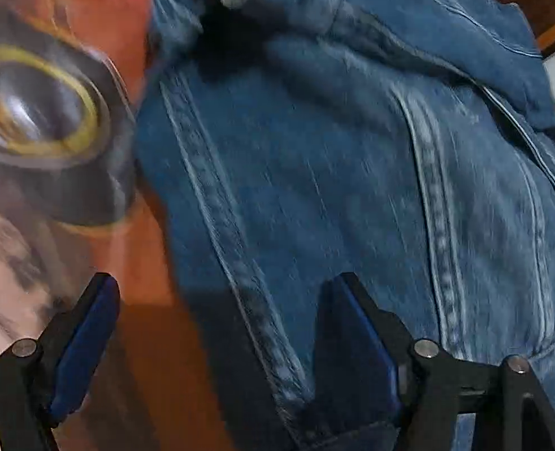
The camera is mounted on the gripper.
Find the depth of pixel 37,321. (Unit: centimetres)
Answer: ~13.3 centimetres
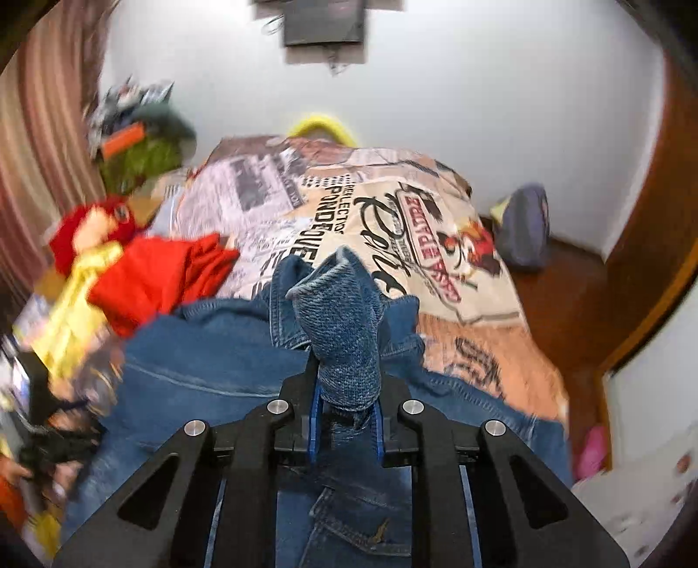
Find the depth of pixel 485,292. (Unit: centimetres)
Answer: ~44.4 centimetres
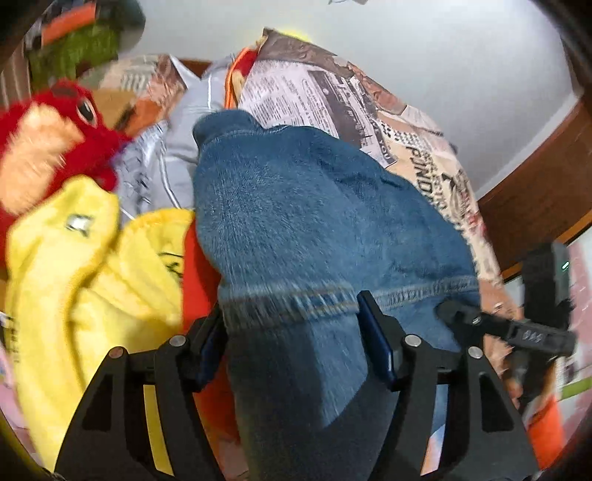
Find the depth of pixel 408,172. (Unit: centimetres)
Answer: ~40.3 centimetres
